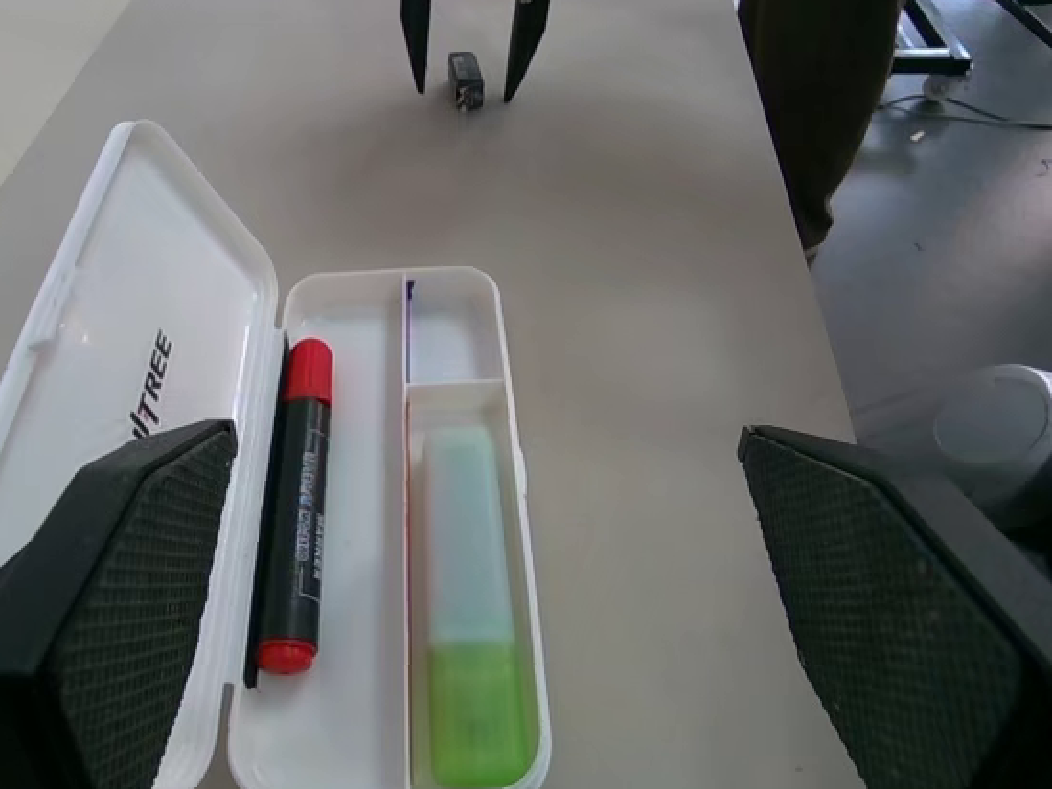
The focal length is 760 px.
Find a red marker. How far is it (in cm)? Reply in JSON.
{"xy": [296, 556], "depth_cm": 23.3}
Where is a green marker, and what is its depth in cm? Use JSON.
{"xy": [478, 724], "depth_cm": 21.3}
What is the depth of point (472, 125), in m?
0.40
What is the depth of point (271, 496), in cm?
24.9
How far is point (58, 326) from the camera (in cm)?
18.2
